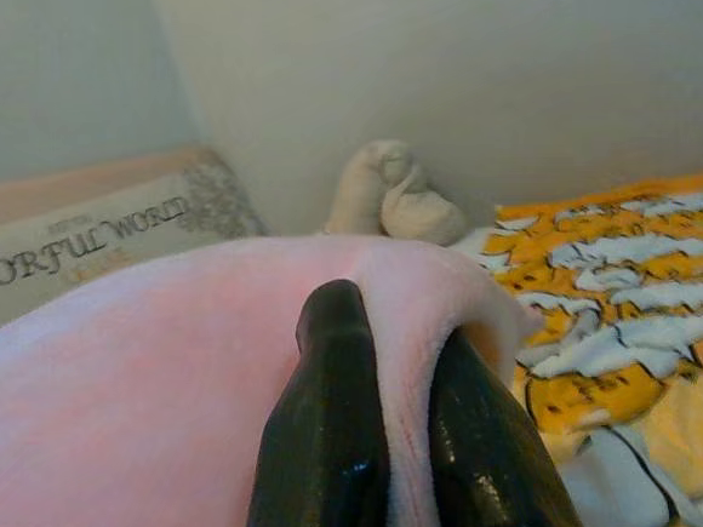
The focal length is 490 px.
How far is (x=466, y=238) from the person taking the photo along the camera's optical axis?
1291 mm

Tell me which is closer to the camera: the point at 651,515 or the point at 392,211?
the point at 651,515

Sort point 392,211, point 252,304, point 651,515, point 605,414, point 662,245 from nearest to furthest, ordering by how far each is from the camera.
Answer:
point 252,304
point 651,515
point 605,414
point 662,245
point 392,211

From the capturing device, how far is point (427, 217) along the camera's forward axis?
1.25 metres

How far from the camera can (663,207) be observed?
1.04m

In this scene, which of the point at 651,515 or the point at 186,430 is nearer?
the point at 186,430

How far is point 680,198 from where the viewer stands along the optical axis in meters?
1.06

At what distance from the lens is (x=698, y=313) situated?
0.62m

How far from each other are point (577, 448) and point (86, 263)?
1162 mm

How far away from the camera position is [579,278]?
32.29 inches

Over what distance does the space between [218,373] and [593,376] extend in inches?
21.48

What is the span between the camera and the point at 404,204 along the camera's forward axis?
1.29 m

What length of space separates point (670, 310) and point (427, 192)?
759 mm

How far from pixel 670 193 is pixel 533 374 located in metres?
0.79

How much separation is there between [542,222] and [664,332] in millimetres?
605

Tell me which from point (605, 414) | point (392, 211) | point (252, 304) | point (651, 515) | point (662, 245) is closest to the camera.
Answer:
point (252, 304)

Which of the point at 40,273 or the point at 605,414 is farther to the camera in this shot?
the point at 40,273

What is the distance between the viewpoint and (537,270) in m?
0.89

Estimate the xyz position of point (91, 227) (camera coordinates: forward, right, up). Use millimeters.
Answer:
(1250, -668, 93)

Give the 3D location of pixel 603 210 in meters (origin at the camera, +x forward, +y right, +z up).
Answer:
(1.141, 0.573, 0.121)

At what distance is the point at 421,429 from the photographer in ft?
0.20

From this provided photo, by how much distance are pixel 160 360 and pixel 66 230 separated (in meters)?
1.27

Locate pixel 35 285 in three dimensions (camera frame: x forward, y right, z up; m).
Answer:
(1.095, -0.713, -0.050)
